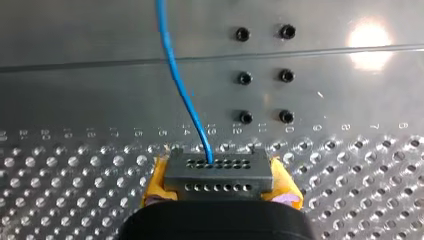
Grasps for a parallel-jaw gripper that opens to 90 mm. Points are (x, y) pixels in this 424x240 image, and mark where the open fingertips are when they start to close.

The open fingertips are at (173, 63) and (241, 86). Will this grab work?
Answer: No

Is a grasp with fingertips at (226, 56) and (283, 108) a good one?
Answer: No

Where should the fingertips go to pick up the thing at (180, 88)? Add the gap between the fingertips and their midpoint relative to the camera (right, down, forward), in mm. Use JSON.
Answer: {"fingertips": [[179, 97], [201, 130]], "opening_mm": 26, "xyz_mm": [-14, -9, 192]}

